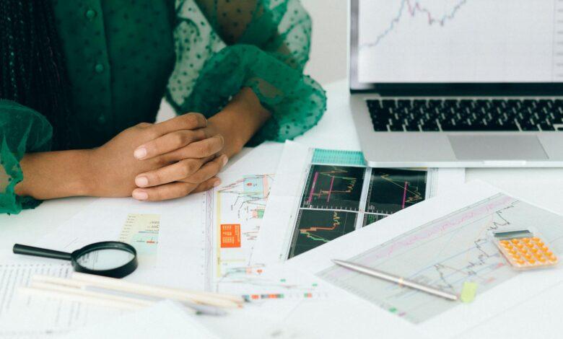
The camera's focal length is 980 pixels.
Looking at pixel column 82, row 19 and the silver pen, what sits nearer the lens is the silver pen.
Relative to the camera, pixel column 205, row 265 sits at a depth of one thousand sixty-four millimetres.
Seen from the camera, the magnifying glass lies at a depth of one thousand sixty-seven millimetres.
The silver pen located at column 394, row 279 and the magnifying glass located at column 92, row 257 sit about three hundred twenty-seven millimetres from each other.
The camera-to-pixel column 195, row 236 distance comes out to one thousand one hundred twenty-three millimetres.
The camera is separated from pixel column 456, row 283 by one thousand eighteen millimetres.
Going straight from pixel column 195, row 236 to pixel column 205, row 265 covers sixty-seven millimetres.
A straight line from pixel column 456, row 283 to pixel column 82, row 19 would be six hundred sixty-five millimetres long.
